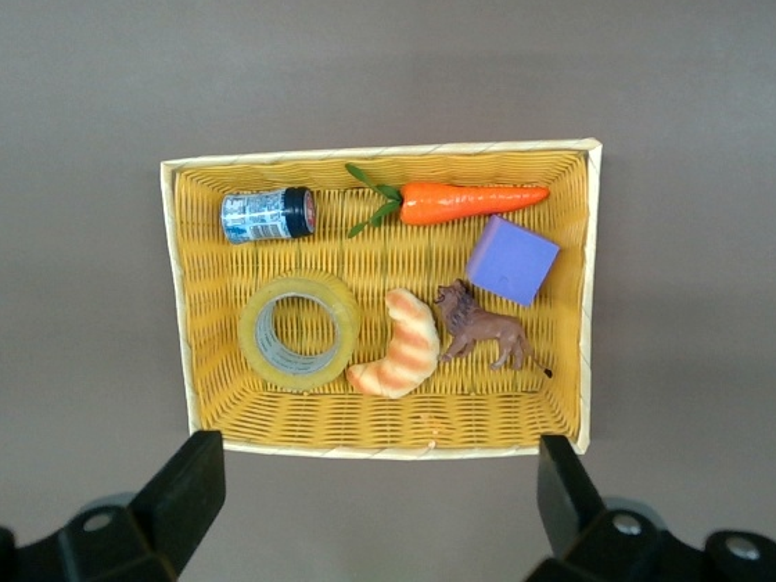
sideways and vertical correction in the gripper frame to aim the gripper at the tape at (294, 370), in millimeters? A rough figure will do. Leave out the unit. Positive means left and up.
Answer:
111, -99
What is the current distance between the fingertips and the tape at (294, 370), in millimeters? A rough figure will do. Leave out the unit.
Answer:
384
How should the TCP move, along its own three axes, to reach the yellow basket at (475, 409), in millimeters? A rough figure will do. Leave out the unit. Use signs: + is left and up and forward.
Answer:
-70, -147, 372
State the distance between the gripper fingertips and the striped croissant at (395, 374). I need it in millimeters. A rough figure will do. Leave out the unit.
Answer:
370
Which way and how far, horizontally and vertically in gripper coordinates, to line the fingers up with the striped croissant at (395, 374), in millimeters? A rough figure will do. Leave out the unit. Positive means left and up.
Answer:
12, -103
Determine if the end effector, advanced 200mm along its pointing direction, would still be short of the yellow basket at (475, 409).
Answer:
Yes.
